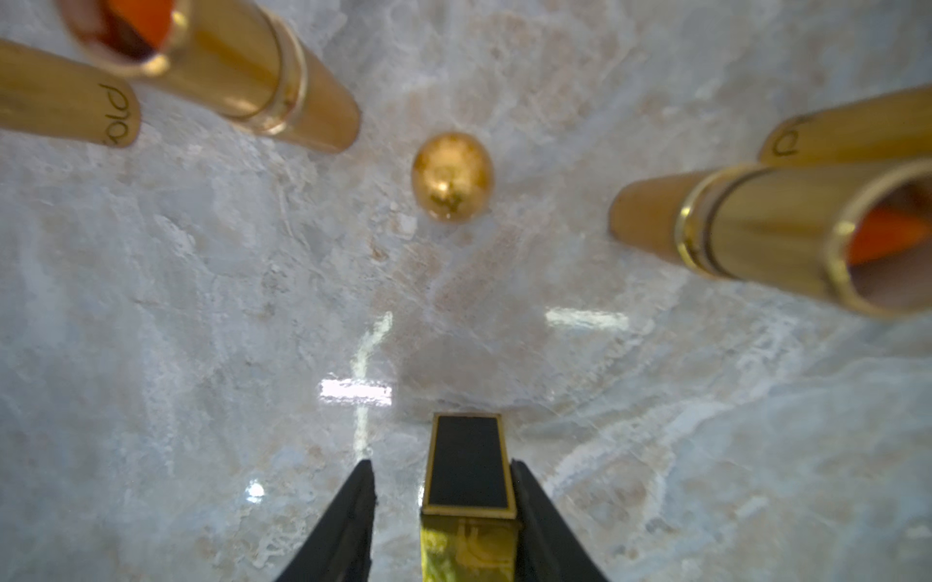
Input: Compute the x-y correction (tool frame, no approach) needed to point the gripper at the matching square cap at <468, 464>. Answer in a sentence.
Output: For a straight-on approach to the matching square cap at <468, 464>, shift the end effector 0.6 cm right and 0.9 cm up.
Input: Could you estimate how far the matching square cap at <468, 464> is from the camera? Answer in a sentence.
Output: The matching square cap at <468, 464> appears at a camera distance of 8.9 cm.
